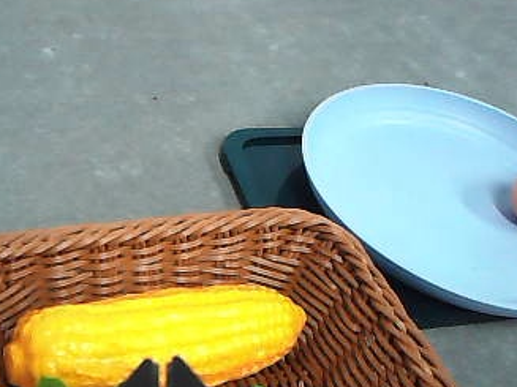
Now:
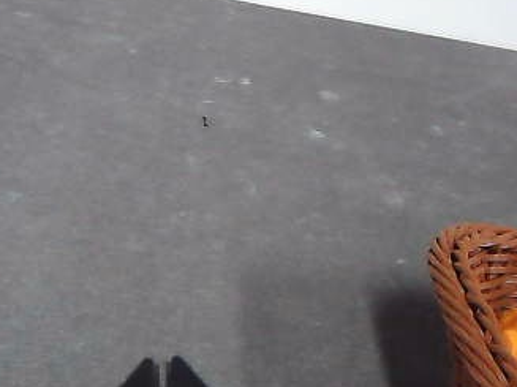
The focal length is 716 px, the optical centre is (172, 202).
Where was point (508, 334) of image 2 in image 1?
[10, 350]
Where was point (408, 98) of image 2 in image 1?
[23, 15]
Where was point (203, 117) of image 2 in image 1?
out of view
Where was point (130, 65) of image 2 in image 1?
out of view
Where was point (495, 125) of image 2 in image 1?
[109, 30]
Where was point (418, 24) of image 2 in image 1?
out of view
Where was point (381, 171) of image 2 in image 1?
out of view
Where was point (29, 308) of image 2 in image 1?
out of view
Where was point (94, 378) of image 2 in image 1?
out of view
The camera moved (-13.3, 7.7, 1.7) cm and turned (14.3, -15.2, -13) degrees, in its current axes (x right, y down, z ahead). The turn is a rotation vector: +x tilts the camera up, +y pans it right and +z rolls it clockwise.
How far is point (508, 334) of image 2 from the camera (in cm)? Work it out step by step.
In image 1: (10, 350)
Lens distortion: small
With the camera's turn undone = (10, 350) rotated by (-14.3, 15.2, 13) degrees = (145, 520)
Parallax in x = 145 - 508 = -363 px
Pixels from centre = 145 - 172 = -27 px
Depth = (focal length * move right - pixels from centre * move ahead) / parallax = (716 * (-13.3) - (-27) * 1.7) / (-363) = (-9522.8 - (-45.9)) / (-363) = -9476.9 / (-363) = 26.1 cm
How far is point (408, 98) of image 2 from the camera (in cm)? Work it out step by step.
In image 1: (23, 15)
Lens distortion: small
With the camera's turn undone = (23, 15) rotated by (-14.3, 15.2, 13) degrees = (240, 193)
Parallax in x = 240 - 408 = -168 px
Pixels from centre = 240 - 172 = 68 px
Depth = (focal length * move right - pixels from centre * move ahead) / parallax = (716 * (-13.3) - 68 * 1.7) / (-168) = (-9522.8 - 115.6) / (-168) = -9638.4 / (-168) = 57.4 cm
